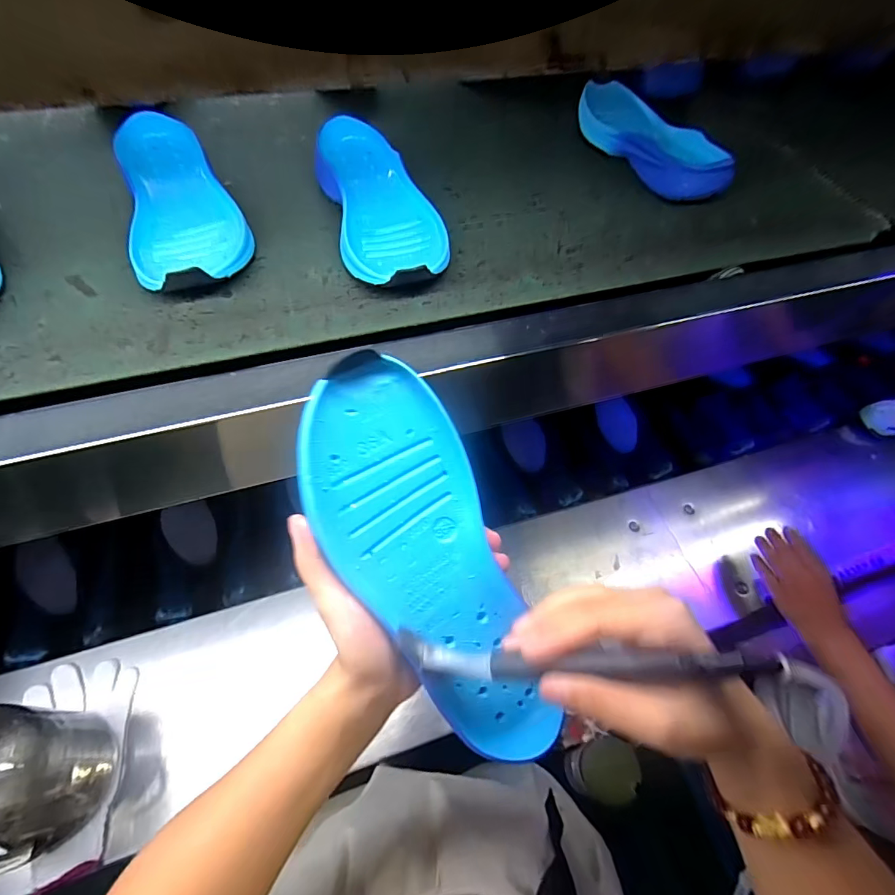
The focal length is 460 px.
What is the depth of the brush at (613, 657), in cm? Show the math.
Edges: (399, 648), (777, 672)
Physical size parallel to the image plane ≈ 18.4 cm
Size in the image = sqrt((777 - 399)^2 + (672 - 648)^2) = 379 px
Distance = focal length * physical size / size in the image = 460 * 18.4 / 379 = 22.3 cm
